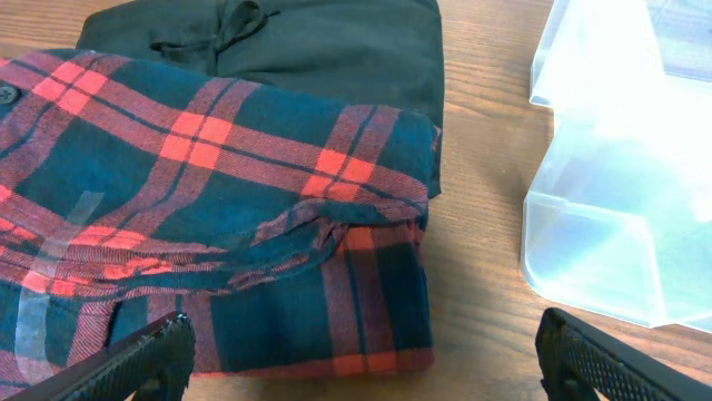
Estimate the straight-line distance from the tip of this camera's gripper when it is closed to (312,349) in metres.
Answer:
0.078

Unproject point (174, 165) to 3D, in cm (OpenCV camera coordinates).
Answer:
(-9.8, -1.9, 19.1)

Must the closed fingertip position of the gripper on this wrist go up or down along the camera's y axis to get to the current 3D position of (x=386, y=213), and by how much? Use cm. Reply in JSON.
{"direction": "up", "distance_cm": 2.8}

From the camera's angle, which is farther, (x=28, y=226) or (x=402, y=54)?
(x=402, y=54)

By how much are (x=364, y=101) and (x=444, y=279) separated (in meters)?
0.117

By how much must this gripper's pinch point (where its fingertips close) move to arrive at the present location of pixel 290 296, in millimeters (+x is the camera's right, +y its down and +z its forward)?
(-30, 10, 71)

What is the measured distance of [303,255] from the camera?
16.9cm

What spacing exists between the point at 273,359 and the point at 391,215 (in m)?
0.084

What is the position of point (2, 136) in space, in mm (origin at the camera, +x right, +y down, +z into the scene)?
(-187, -34, 188)

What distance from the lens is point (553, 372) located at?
87 mm

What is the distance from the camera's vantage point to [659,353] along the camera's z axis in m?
0.188

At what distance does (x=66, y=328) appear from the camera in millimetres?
153

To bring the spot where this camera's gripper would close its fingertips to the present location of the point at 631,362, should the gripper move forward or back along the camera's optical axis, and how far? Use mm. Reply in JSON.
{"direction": "back", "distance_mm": 31}

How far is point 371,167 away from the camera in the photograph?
180 mm

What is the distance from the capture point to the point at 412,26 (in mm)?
283

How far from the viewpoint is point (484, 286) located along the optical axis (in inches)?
8.15

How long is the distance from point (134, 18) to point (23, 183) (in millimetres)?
184

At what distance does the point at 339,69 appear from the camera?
0.779 ft

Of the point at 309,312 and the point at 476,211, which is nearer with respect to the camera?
the point at 309,312

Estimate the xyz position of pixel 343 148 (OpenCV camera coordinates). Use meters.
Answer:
(-0.008, -0.027, 0.186)

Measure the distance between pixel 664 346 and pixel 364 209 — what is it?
17.6cm

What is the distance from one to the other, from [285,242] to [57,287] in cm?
10.1

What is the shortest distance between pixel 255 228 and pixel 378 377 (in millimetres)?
95

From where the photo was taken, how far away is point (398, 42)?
0.263 meters
